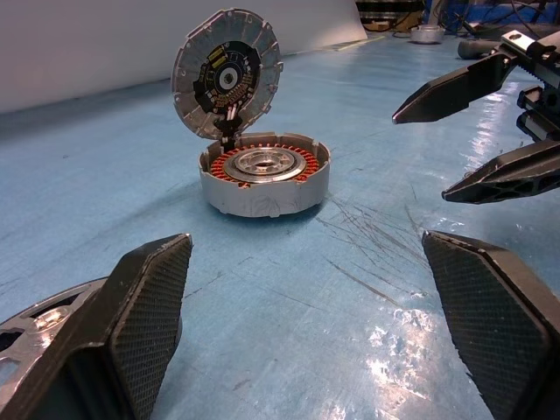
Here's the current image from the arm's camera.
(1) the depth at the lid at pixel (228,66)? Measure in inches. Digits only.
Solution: 9.4
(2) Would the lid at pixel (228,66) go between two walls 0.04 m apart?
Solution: No
